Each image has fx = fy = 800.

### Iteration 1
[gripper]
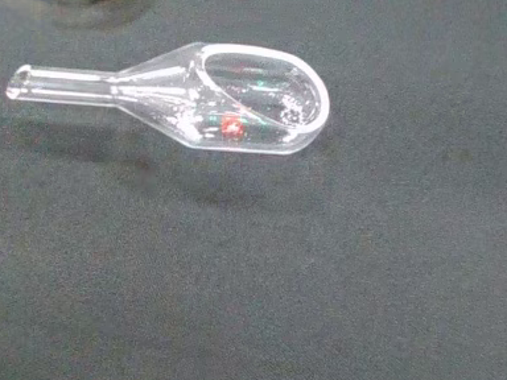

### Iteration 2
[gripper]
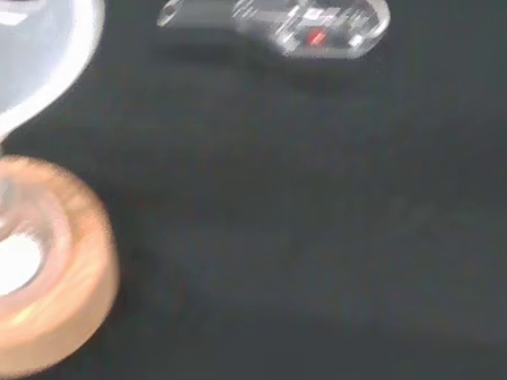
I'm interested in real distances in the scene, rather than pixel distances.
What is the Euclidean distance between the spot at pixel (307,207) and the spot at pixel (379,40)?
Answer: 10.5 centimeters.
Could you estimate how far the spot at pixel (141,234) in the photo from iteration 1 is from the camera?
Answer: 26.9 centimeters.
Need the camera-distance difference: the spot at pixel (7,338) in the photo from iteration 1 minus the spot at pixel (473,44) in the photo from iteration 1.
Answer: -7.7 centimeters.
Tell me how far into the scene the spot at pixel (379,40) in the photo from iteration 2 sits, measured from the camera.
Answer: 40.3 centimeters.
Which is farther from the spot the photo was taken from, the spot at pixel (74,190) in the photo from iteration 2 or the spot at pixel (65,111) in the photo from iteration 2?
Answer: The spot at pixel (65,111) in the photo from iteration 2.
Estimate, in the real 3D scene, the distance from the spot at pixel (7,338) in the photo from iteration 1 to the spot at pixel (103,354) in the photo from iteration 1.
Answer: 2.9 centimeters.
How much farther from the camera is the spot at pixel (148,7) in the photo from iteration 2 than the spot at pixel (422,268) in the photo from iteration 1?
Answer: 13.6 centimeters.
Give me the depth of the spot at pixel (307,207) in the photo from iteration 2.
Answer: 35.2 centimeters.
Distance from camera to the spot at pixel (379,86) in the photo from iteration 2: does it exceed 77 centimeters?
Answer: No.
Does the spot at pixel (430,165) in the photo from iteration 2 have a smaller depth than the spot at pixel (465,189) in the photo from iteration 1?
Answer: No.
